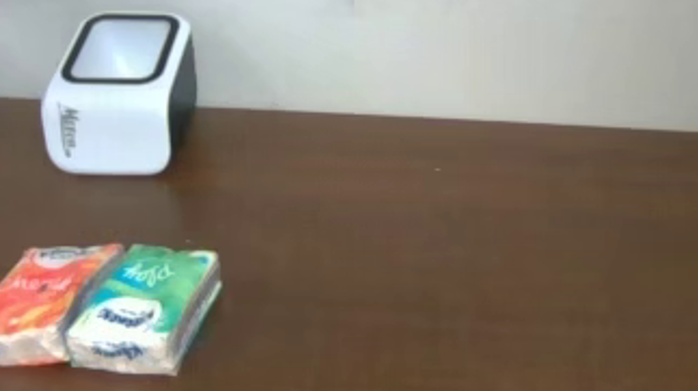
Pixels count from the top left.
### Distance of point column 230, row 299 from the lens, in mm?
404 mm.

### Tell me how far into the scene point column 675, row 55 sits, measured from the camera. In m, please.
0.568 m.

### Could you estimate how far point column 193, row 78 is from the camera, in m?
0.610 m.

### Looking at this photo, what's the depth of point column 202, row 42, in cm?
62.7 cm.

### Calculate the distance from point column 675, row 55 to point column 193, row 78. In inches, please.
16.1 in.

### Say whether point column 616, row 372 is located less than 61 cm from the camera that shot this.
Yes.

